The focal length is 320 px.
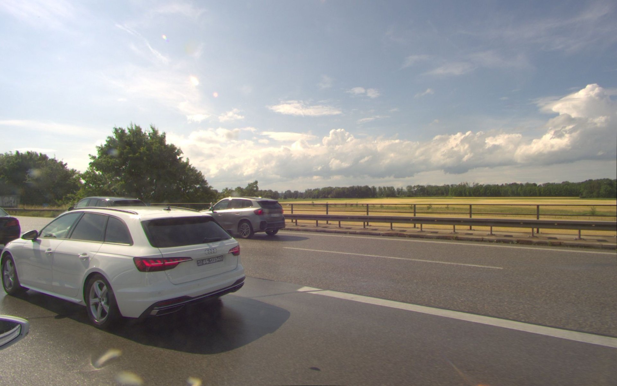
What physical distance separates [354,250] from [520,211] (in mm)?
7877

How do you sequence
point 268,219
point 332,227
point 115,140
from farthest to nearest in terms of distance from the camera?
point 115,140, point 332,227, point 268,219

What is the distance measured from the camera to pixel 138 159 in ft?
100

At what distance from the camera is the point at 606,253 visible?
8.98 m

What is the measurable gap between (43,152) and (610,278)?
63.5m

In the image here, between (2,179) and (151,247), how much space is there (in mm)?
60756

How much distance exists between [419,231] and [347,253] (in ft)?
19.8

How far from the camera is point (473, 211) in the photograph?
13521 mm

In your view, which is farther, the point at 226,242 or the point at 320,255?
the point at 320,255

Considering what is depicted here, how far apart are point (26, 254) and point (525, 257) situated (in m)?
10.6

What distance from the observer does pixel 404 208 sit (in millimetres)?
15203

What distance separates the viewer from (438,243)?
36.3 ft

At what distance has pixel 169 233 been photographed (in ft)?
13.5

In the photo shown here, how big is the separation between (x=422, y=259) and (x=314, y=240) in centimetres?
456

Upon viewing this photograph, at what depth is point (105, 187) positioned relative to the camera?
3645 centimetres

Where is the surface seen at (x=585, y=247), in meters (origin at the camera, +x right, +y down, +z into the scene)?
(8.93, 1.52, 10.19)

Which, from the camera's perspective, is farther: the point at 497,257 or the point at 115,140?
the point at 115,140

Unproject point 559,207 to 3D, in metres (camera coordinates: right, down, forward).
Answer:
(9.45, 0.32, 11.89)

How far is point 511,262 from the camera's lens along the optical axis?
7.66 metres

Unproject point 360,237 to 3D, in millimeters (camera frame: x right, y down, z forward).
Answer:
(2090, 1498, 12759)

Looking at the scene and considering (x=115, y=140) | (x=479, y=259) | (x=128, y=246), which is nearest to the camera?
(x=128, y=246)

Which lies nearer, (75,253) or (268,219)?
(75,253)

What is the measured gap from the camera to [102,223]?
14.8 ft
